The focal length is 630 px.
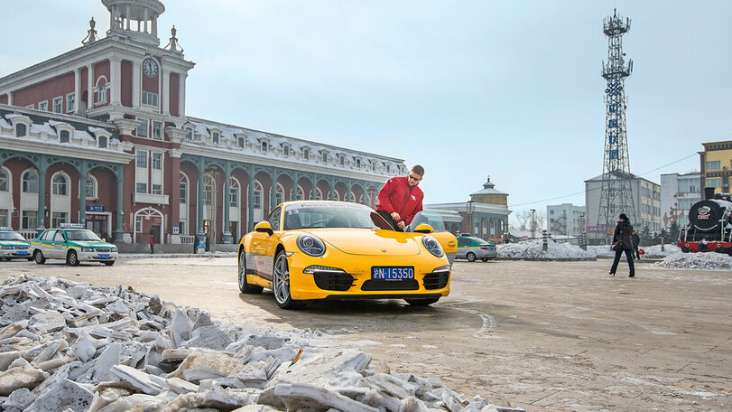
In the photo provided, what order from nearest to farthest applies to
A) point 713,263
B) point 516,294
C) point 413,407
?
point 413,407 → point 516,294 → point 713,263

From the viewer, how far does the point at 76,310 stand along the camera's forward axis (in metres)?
5.14

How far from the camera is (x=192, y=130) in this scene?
183 ft

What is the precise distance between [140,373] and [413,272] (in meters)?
4.29

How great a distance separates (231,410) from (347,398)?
1.48 ft

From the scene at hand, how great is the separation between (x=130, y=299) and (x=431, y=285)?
3140 mm

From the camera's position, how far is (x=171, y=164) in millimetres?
52432

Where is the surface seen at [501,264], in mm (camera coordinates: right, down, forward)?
(5496, 2356, 25837)

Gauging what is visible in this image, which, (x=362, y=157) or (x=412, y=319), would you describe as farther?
(x=362, y=157)

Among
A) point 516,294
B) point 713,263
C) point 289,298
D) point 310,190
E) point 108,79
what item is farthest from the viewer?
point 310,190

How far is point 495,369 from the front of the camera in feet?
13.2

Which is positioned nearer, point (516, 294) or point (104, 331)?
point (104, 331)

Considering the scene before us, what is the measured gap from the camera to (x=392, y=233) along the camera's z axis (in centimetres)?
773

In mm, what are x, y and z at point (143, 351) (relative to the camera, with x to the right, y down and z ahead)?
(-1184, 776, 3409)

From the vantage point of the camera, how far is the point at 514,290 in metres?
10.5

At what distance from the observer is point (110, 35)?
5047 centimetres

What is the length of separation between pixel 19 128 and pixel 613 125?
54717 millimetres

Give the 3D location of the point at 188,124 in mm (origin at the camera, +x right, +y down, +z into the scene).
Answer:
(-15566, -7158, 55272)

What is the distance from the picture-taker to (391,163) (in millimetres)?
79304

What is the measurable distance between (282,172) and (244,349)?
6025cm

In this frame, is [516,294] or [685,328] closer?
[685,328]

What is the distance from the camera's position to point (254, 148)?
202 ft

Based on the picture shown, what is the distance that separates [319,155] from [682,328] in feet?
208
